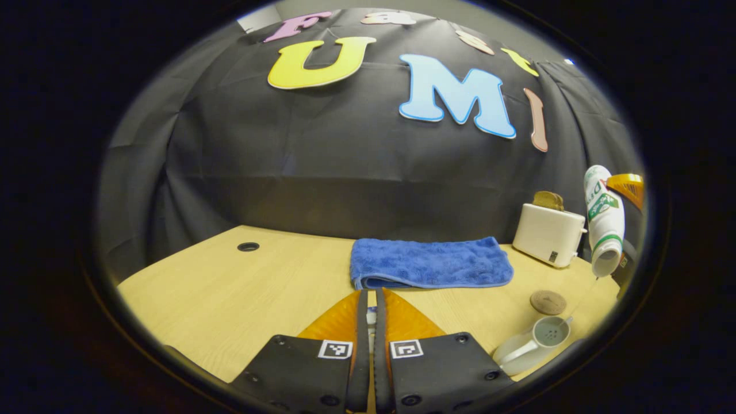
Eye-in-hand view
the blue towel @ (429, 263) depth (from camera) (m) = 0.350
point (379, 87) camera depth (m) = 0.433
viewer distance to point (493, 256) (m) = 0.371
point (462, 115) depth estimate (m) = 0.443
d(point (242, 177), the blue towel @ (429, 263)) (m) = 0.597
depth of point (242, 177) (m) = 0.480
